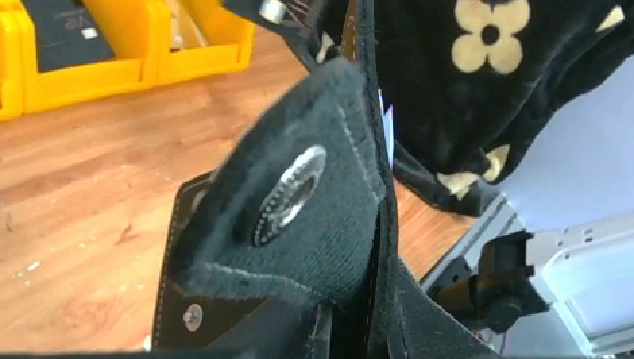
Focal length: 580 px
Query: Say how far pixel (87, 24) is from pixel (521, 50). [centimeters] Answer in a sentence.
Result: The distance is about 45.1 cm.
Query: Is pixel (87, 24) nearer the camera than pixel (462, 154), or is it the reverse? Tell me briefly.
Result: Pixel (87, 24).
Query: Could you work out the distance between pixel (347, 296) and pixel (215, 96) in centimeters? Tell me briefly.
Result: roughly 54.1 cm
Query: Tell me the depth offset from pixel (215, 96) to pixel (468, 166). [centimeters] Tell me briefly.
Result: 15.8 cm behind.
